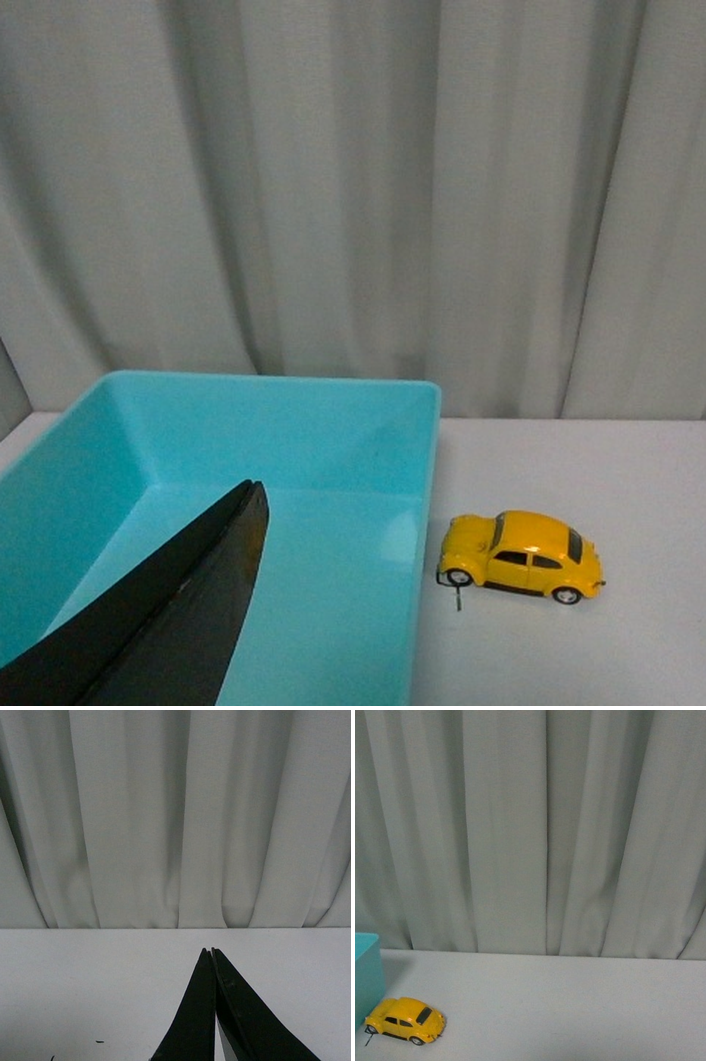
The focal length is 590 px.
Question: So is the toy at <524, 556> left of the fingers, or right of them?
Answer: Right

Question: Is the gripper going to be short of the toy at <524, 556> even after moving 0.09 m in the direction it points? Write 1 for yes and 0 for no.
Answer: 1

